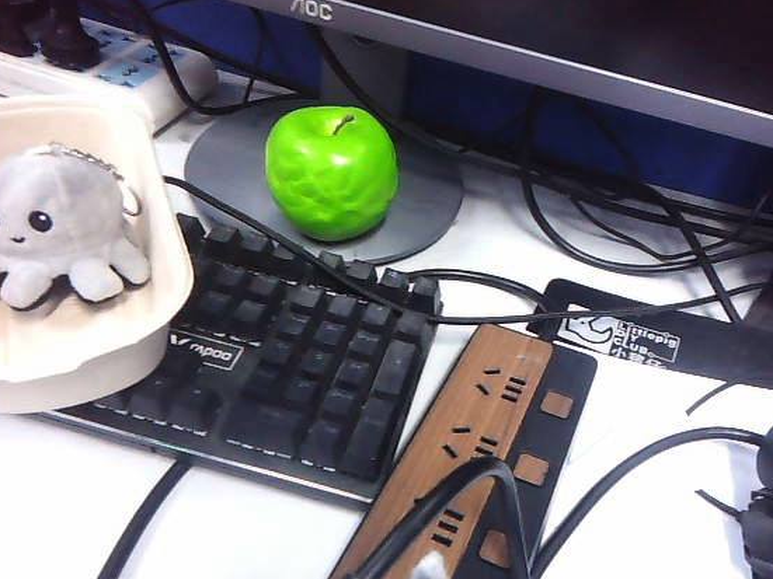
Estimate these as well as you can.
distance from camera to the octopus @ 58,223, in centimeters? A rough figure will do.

Approximately 29 cm

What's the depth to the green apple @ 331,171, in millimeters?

Approximately 363 mm

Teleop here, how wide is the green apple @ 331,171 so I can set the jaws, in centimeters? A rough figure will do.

Approximately 8 cm

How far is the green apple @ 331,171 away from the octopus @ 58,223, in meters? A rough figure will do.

Approximately 0.14 m

